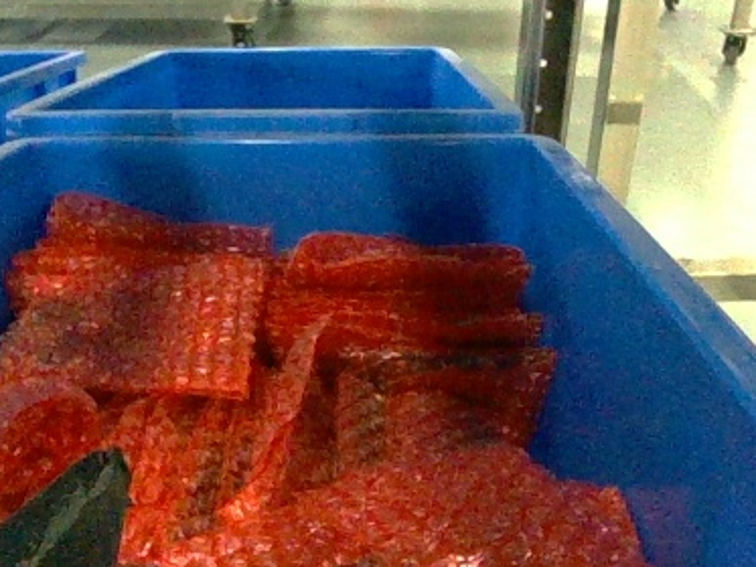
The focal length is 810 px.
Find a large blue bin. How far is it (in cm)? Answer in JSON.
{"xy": [201, 90], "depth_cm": 97.0}
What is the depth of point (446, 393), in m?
0.429
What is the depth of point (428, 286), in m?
0.450
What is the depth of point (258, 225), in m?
0.532
